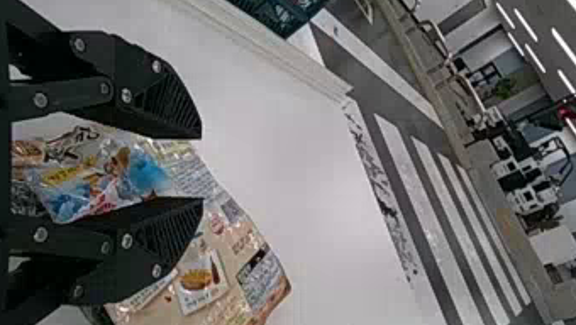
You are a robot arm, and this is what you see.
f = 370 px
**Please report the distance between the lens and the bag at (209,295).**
Depth: 25.1 centimetres.

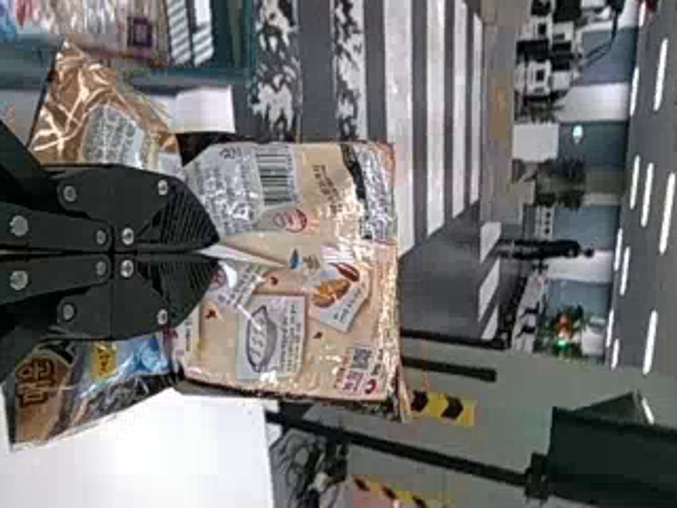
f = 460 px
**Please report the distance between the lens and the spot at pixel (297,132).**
Depth: 213.5 centimetres.

